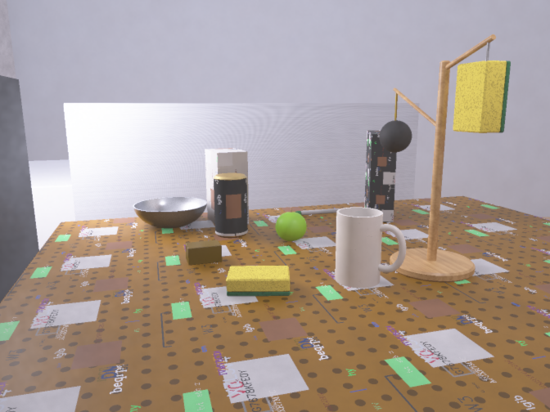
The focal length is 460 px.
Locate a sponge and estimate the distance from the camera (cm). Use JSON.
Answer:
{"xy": [481, 96], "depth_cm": 59.5}

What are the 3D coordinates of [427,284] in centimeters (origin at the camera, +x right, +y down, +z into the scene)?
(22.3, 11.4, 66.5)

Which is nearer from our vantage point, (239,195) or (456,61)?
(456,61)

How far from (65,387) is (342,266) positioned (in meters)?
0.382

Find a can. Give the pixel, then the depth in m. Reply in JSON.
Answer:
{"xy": [231, 204], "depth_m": 0.888}

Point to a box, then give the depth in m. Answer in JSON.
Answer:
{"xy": [380, 176], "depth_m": 1.003}

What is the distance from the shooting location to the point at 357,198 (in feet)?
5.038

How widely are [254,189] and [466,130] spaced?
87.4 cm

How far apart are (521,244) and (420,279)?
0.985 feet

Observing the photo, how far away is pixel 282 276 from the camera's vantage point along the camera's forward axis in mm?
630

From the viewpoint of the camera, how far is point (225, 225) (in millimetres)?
898

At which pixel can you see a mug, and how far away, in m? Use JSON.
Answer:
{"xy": [362, 247], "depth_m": 0.639}

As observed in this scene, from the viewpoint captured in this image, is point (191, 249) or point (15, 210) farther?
point (15, 210)

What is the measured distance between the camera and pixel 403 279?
2.237 feet

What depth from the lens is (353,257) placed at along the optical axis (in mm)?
644

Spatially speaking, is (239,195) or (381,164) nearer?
(239,195)

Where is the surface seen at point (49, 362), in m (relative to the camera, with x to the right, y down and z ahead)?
(-0.229, 0.160, 0.467)

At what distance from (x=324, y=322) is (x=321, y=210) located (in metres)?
0.570

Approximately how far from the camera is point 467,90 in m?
0.619

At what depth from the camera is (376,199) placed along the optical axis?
39.93 inches

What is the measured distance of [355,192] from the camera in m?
1.530
